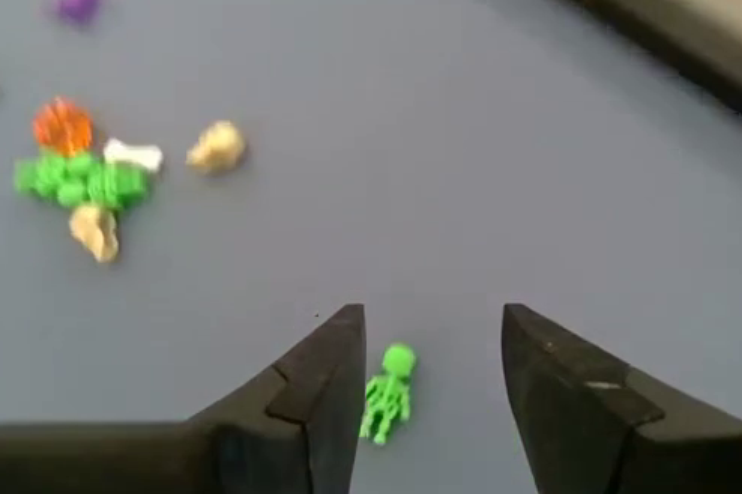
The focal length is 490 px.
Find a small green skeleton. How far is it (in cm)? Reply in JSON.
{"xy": [389, 389], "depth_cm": 17.2}
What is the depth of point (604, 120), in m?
0.207
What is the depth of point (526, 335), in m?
0.093
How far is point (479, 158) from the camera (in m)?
0.205
